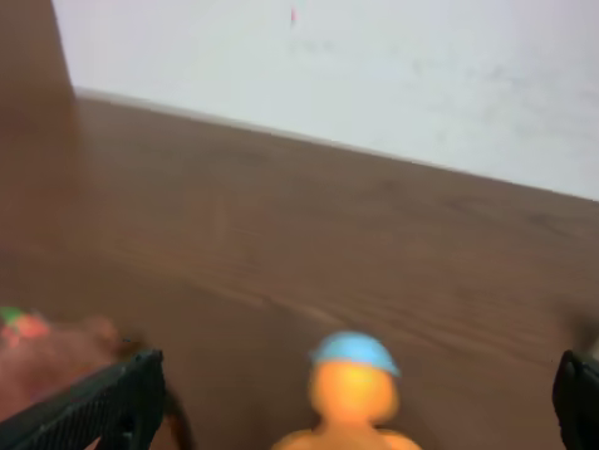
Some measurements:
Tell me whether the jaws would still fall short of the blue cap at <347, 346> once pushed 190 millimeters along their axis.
Nope.
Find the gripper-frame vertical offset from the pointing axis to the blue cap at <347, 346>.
98 millimeters down.
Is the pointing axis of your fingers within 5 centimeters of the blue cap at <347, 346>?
Nope.
